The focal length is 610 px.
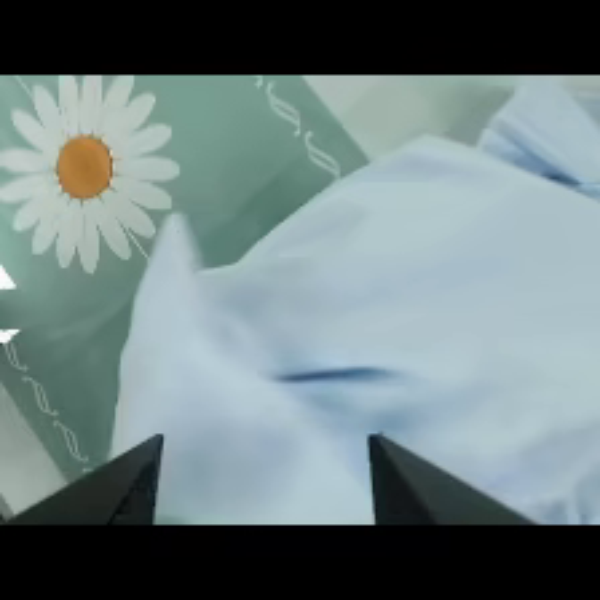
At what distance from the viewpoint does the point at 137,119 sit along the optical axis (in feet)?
1.151

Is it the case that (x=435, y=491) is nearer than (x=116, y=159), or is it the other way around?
(x=435, y=491)

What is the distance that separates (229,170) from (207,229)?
3.4cm

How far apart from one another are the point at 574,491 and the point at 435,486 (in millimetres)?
189

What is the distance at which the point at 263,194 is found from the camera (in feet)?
1.095

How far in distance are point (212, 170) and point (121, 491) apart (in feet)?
0.756

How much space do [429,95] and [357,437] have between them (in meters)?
0.174

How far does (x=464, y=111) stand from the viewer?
0.296m

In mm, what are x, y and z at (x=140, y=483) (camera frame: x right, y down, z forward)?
(-32, 40, 165)

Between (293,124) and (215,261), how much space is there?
8.5 cm

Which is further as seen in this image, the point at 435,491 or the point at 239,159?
the point at 239,159

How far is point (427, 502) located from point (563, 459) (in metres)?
0.191

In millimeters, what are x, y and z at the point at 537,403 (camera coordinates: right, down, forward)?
(136, 34, 302)

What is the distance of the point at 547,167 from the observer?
29.0 centimetres

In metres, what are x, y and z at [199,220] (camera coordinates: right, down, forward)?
(-0.034, -0.064, 0.347)

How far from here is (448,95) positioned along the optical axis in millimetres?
298

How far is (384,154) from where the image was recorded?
312mm

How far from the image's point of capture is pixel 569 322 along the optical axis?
0.968 feet

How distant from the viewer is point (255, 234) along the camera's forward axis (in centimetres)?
33.7

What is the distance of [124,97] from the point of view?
35.1cm
